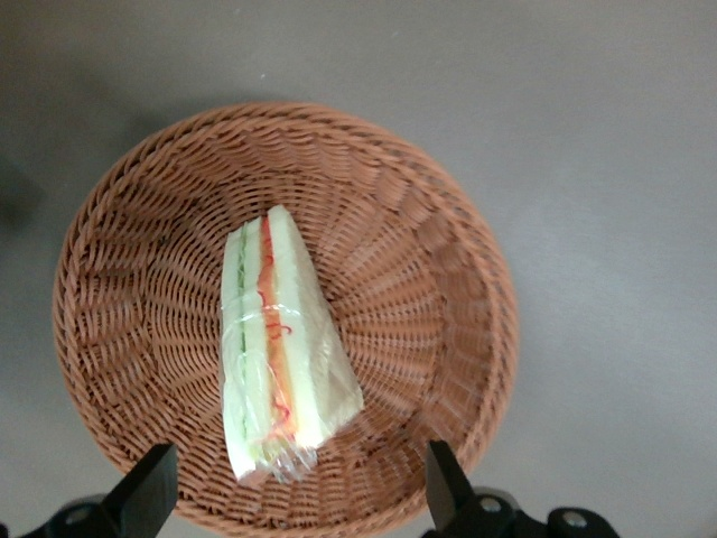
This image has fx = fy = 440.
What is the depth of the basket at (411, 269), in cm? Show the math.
Physical span ≈ 28.8 cm
Edges: (54, 319), (515, 319)
Span in pixels = 515 - 54 = 461 px
Depth = focal length * physical span / span in pixels = 440 * 28.8 / 461 = 27.5 cm
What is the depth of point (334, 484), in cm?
31.9
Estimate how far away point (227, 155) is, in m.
0.267
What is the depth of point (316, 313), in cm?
25.4
